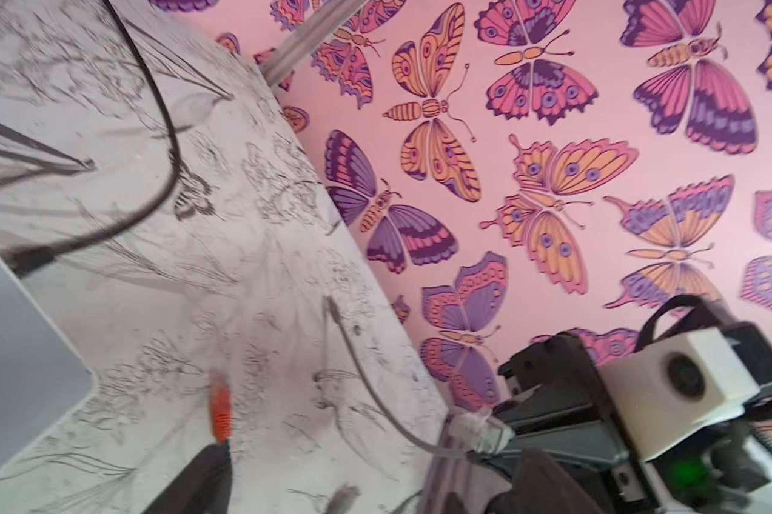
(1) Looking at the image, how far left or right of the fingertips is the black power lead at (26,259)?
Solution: 20.8 cm to the left or so.
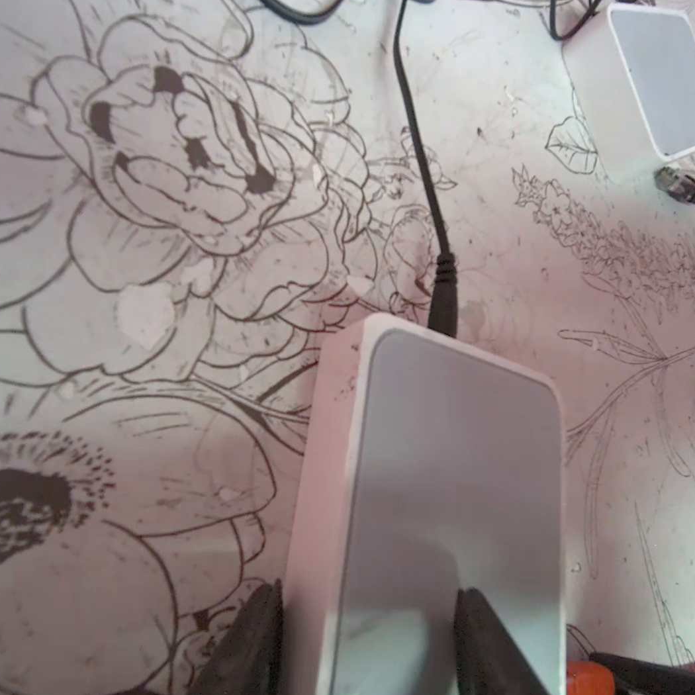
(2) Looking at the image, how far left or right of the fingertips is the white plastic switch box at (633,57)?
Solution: 12.1 cm to the right or so.
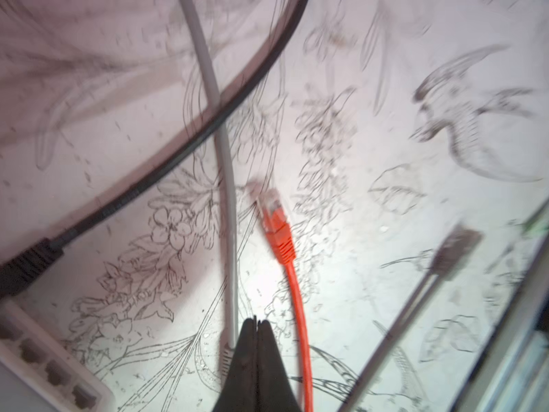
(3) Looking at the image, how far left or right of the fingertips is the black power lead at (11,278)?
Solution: 10.8 cm to the left or so.
